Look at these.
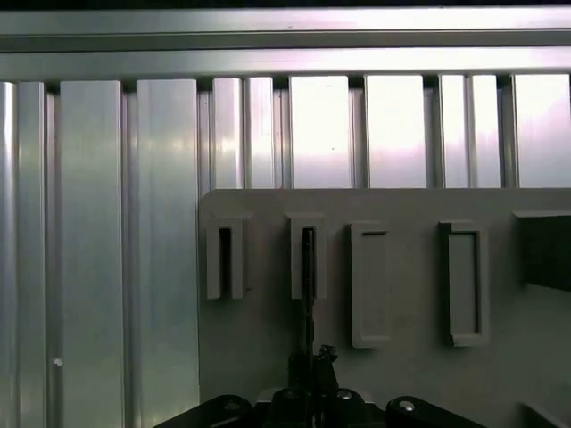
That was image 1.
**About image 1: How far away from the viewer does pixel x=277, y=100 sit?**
around 7.3 inches

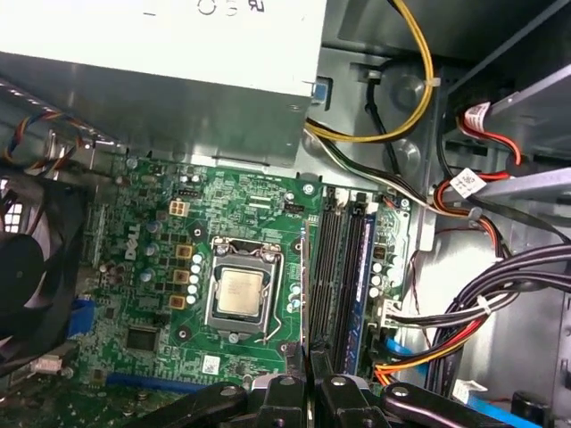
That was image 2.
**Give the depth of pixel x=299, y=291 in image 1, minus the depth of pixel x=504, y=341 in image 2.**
-5.0 inches

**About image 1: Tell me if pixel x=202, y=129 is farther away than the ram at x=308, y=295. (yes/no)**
yes

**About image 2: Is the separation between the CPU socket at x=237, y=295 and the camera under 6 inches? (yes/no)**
no

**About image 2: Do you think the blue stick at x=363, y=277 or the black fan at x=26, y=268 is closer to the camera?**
the black fan

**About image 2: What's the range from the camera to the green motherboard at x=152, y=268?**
around 10.2 inches

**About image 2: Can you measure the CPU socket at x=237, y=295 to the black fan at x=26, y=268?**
around 5.1 inches

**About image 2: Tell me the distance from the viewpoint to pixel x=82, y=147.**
around 8.9 inches

